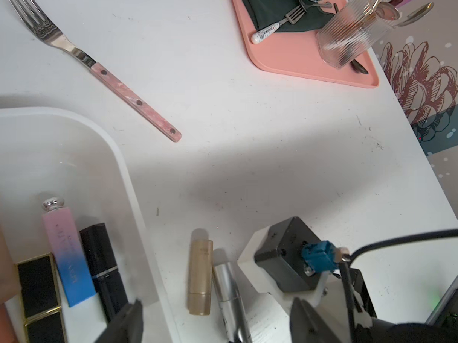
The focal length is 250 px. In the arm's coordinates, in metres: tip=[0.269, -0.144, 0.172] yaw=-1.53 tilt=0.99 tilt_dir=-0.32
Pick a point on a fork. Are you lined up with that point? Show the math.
Fork: pixel (34, 18)
Spot straight below the gripper: (131, 299)
Error right in the picture ≈ -0.130 m
Error up in the picture ≈ 0.243 m
Picture right, in the arm's axes = (cos(yaw), sin(yaw)) = (cos(-1.53), sin(-1.53)) = (0.041, -0.999)
Picture up, in the arm's axes = (-sin(yaw), cos(yaw)) = (0.999, 0.041)
Move = error right × picture right + error up × picture up = -0.130 × (0.041, -0.999) + 0.243 × (0.999, 0.041) = (0.237, 0.140) m
Target = tip + move = (0.269, -0.144) + (0.237, 0.140) = (0.506, -0.004) m
Length of the move = √(0.237² + 0.140²) = 0.275 m
Lined up (within 0.02 m)? 0.275 ≥ 0.02, so no
